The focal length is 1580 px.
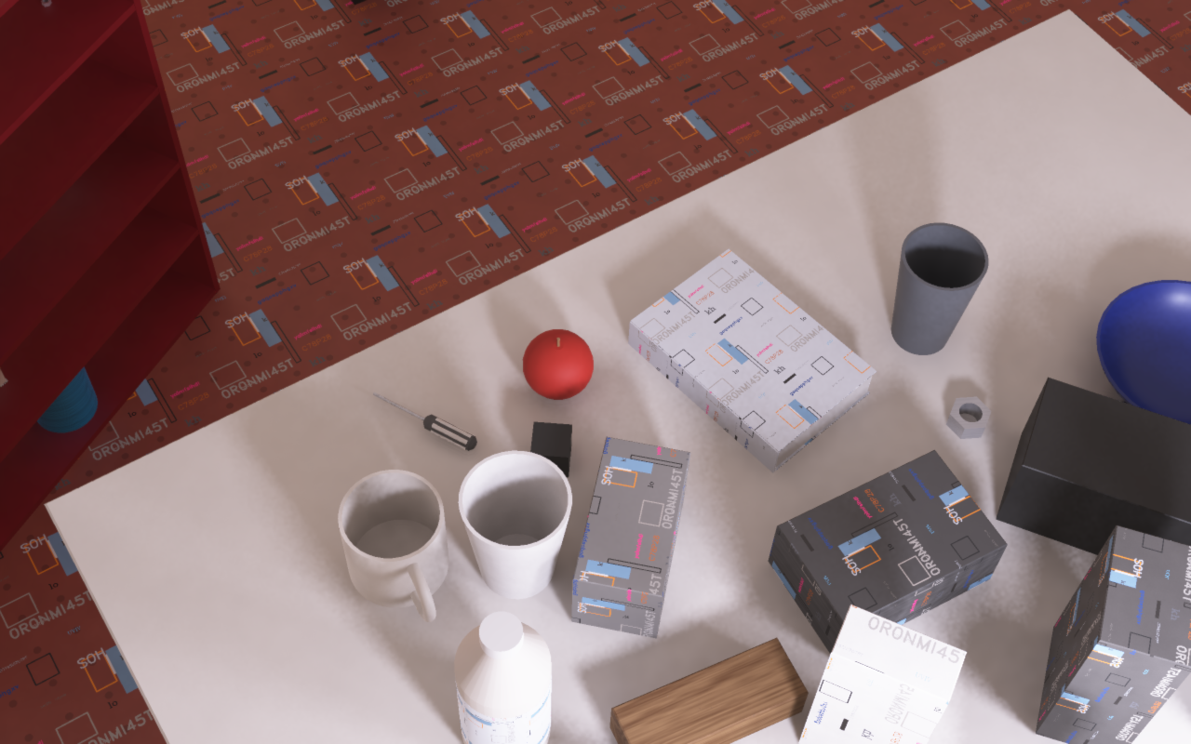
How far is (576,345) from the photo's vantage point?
1.360m

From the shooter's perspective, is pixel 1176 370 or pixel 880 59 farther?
pixel 880 59

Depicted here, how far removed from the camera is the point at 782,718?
1.225 m

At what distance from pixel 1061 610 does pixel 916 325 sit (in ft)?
0.901

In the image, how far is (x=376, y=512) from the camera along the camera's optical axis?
51.06 inches

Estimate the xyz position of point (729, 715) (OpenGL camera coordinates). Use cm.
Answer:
(10.1, -25.9, -118.9)

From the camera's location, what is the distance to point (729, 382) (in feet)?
4.484

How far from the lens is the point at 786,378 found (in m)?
1.371

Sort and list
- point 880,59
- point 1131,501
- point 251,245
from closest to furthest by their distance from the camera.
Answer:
point 1131,501 → point 251,245 → point 880,59

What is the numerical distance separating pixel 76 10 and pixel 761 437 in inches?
40.21

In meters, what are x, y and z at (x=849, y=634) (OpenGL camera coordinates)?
(0.175, -0.181, -1.090)

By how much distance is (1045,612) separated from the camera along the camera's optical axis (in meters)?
1.289

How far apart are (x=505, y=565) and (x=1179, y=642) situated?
1.607 ft

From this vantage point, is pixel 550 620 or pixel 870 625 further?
pixel 550 620

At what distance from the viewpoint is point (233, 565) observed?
1.293 metres

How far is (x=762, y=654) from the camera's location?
1.218 m

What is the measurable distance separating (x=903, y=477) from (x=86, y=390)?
1.275 m
